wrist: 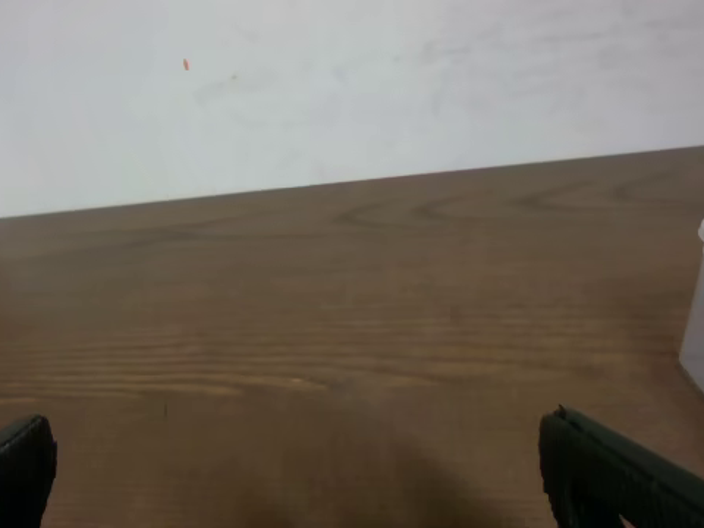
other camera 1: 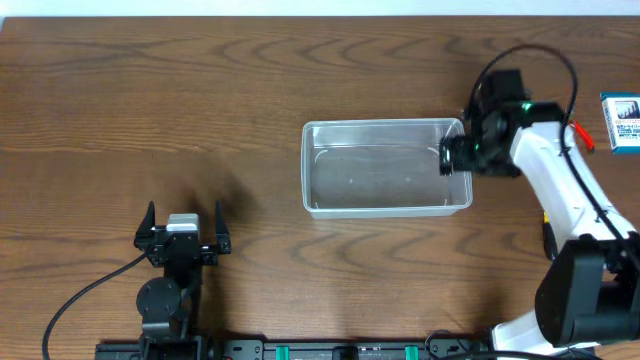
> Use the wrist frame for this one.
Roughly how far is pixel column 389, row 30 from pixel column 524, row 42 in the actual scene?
14.5 centimetres
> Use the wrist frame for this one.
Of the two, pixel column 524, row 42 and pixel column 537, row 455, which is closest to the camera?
Pixel column 537, row 455
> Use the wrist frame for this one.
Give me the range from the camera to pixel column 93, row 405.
32.0 centimetres
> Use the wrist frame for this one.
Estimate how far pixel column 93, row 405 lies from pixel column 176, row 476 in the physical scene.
9.8 centimetres
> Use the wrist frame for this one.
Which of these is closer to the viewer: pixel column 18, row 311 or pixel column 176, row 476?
Pixel column 176, row 476
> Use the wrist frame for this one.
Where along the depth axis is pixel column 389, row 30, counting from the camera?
50.9 centimetres
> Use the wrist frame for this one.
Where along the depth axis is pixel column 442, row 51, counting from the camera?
52.3 centimetres
